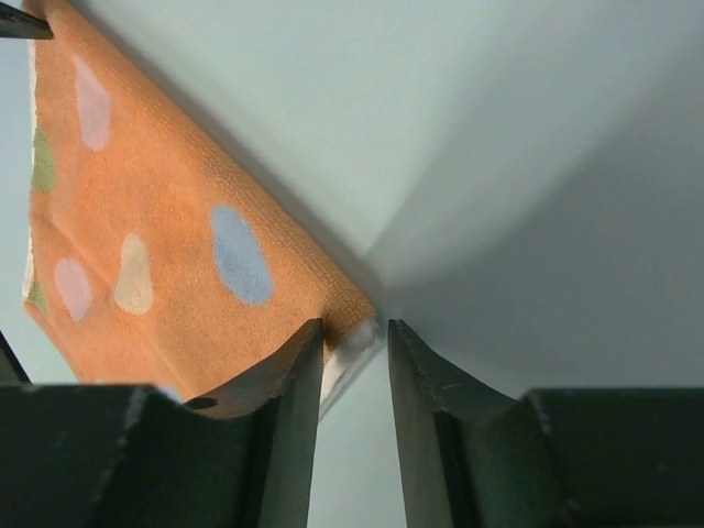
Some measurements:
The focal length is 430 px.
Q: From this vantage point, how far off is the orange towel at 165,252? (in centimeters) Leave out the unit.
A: 20.5
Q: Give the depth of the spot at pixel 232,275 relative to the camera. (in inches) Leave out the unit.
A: 7.1
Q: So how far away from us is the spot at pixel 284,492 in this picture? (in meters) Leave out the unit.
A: 0.081
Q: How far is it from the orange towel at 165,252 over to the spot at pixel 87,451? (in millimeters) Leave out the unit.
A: 188
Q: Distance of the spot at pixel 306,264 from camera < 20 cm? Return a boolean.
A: true
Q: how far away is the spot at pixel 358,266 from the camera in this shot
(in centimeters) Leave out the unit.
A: 15.1
